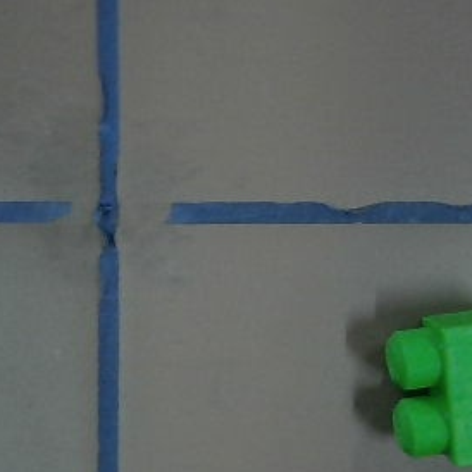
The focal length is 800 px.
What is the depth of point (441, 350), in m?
0.35
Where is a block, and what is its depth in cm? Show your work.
Pixel: (460, 366)
Opposite edges: (455, 313), (468, 464)
Size in pixels = √((468 − 455)² + (464 − 313)²) = 152 px
True size ≈ 6.6 cm
Distance from the camera = focal length × true size ÷ size in pixels = 800 × 6.6 ÷ 152 = 34.7 cm
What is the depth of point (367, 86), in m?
0.37
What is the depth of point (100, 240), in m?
0.37
